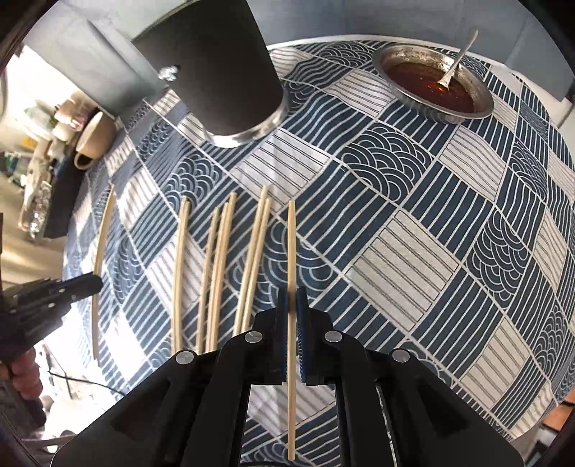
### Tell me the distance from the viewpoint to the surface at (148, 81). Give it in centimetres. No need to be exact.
Roughly 31 cm

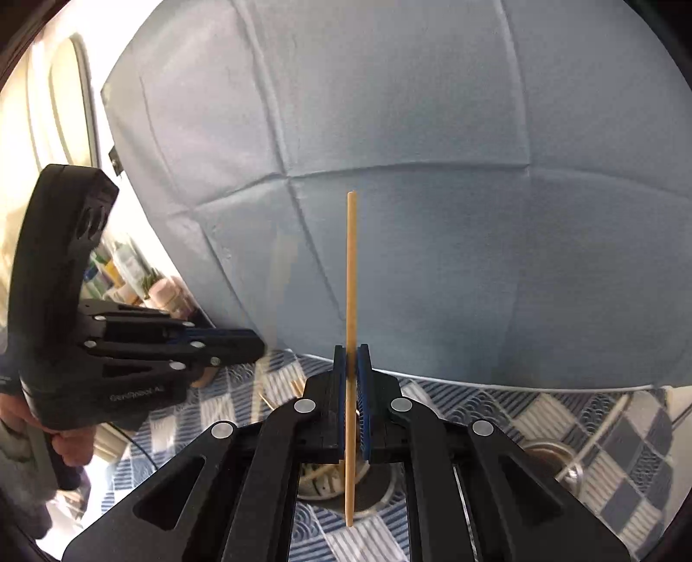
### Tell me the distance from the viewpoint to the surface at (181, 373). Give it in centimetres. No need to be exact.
Roughly 10 cm

